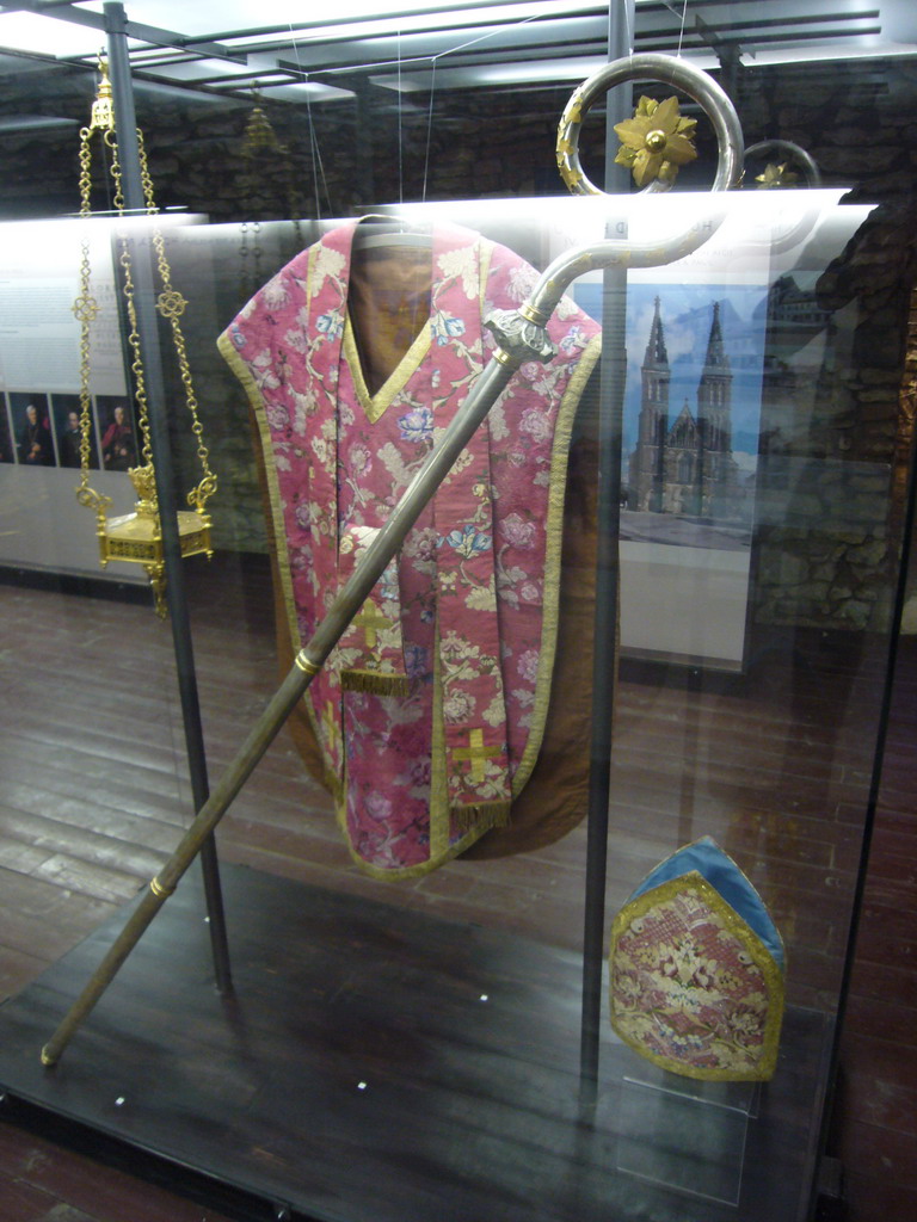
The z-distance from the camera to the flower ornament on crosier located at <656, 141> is 2.20 m.
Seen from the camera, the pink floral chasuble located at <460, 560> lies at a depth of 2.58 m.
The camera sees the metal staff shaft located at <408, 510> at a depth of 2.34 m.
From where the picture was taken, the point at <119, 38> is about 2.57 m away.
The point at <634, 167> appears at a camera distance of 2.23 m.
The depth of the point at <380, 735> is 2.74 m.
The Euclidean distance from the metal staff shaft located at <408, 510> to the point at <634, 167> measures 0.58 m.
